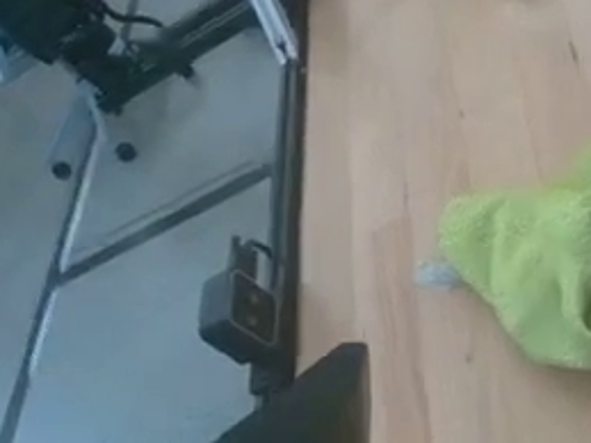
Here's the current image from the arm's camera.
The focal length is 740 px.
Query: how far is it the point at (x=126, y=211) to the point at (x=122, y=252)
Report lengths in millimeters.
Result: Around 207 mm.
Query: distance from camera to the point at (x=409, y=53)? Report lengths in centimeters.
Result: Approximately 63.7 cm.
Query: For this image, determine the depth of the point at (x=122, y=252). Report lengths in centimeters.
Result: Roughly 257.4 cm.
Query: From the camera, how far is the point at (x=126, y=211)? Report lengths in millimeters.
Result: 2728 mm or so.
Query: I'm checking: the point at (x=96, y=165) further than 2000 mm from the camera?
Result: yes
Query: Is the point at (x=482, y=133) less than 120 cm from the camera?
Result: yes
